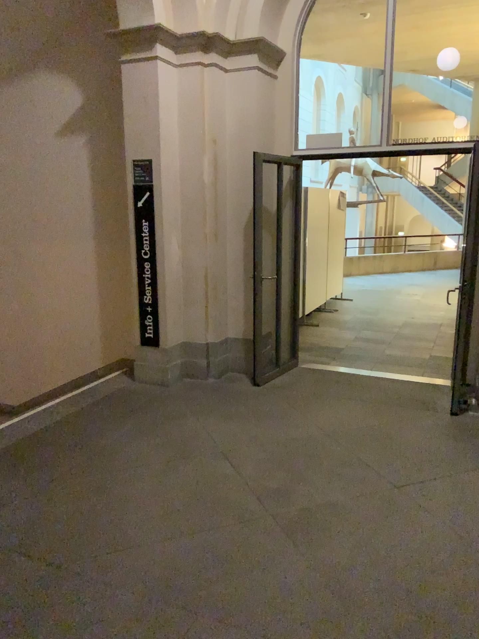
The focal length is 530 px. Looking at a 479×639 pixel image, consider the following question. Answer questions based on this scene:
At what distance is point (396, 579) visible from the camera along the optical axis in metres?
2.43

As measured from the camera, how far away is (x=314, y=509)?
118 inches

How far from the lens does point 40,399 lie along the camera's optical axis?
4676mm

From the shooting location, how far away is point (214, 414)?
14.2 feet

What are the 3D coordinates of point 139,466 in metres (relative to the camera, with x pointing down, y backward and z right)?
(0.97, -3.47, -0.66)

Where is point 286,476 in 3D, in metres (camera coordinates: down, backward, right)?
(1.00, -3.35, 0.29)

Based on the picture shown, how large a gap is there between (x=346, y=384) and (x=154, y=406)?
5.88ft

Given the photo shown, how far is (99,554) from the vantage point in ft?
8.52

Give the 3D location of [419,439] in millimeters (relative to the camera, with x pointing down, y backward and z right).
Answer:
(881, -3850, 1293)

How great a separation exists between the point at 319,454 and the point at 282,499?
0.64 metres

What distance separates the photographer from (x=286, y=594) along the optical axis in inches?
91.7

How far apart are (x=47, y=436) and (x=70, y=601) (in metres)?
1.80

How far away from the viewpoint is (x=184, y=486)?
323cm

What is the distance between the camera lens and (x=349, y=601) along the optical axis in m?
2.29

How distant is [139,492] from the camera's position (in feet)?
10.4

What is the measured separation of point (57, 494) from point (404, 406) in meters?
2.79

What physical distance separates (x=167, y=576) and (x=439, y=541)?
1368 mm
